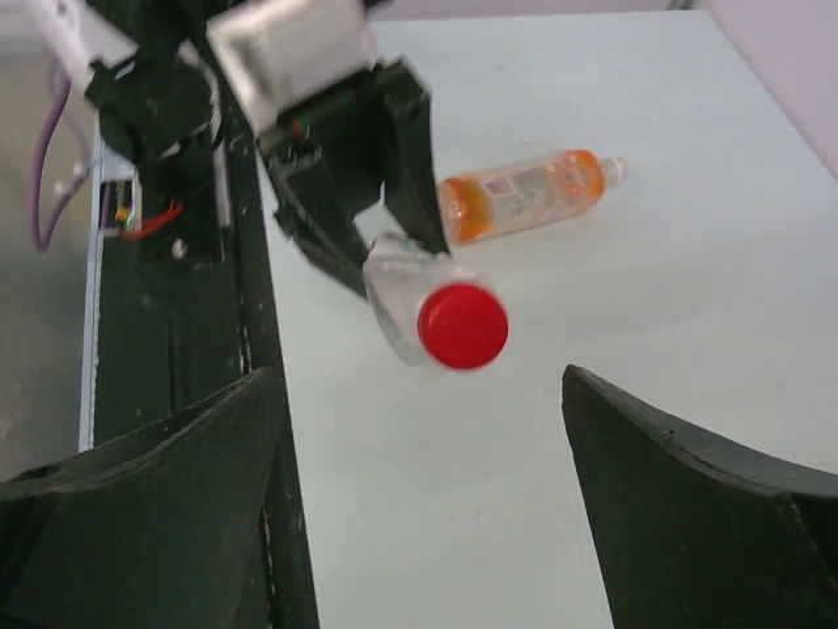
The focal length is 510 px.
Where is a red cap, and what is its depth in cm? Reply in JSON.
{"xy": [464, 324], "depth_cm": 18.2}
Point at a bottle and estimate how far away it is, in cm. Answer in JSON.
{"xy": [525, 195], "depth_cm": 50.3}
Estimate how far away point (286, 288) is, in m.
0.49
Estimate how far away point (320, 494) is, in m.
0.40
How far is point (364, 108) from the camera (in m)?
0.23
